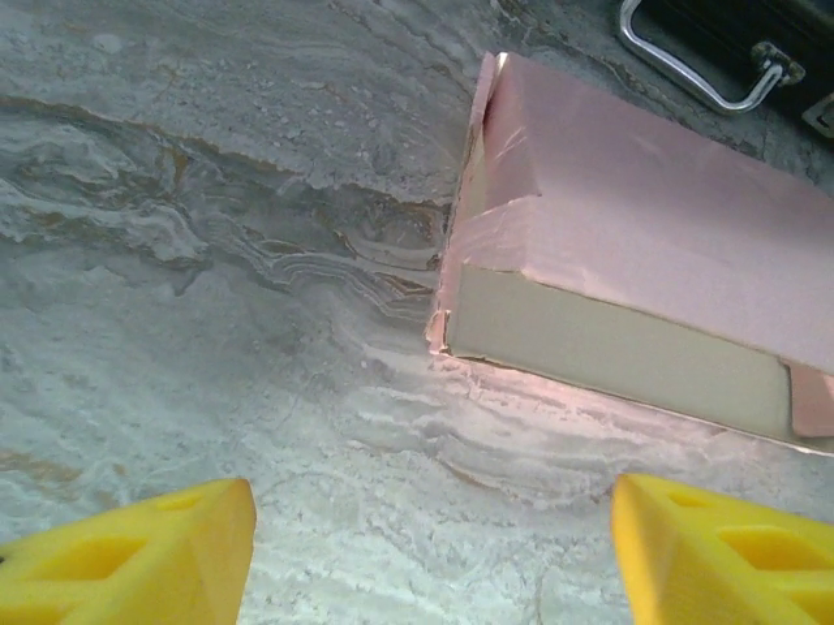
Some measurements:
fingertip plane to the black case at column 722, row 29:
28.9 cm
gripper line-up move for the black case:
right 17.9 cm, then up 9.5 cm
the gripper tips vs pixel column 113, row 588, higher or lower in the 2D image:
higher
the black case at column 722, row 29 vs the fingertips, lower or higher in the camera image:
higher
